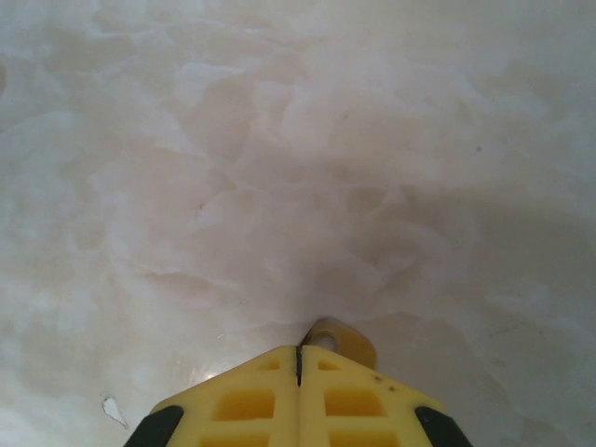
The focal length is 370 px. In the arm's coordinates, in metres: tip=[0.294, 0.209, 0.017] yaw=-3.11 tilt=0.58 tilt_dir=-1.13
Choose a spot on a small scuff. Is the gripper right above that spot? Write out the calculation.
Small scuff: pixel (110, 407)
Where the gripper would land: (307, 357)
Gap right in the image: about -0.065 m
Gap up in the image: about -0.019 m
Image right, in the arm's axes = (cos(yaw), sin(yaw)) = (cos(-3.11), sin(-3.11)) = (-1.000, -0.032)
Image up, in the arm's axes = (-sin(yaw), cos(yaw)) = (0.032, -1.000)
Move = gap right * image right + gap up * image up = -0.065 * (-1.000, -0.032) + (-0.019) * (0.032, -1.000) = (0.064, 0.021) m
Target = tip + move = (0.294, 0.209) + (0.064, 0.021) = (0.358, 0.230) m
Distance to move = sqrt(0.064^2 + 0.021^2) = 0.067 m
Lined up (within 0.02 m)? 0.067 >= 0.02, so no
